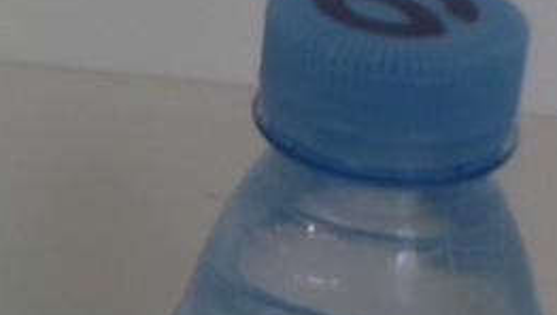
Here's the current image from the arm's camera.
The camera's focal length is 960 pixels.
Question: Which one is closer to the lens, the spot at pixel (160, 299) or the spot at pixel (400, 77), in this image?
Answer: The spot at pixel (160, 299).

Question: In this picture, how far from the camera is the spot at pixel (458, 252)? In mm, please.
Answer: 348 mm.

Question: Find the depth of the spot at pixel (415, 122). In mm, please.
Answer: 421 mm.

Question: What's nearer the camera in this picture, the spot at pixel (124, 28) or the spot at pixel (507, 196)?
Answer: The spot at pixel (507, 196).

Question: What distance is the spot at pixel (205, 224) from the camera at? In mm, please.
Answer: 353 mm.

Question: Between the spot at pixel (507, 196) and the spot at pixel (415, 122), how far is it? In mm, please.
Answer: 60 mm.

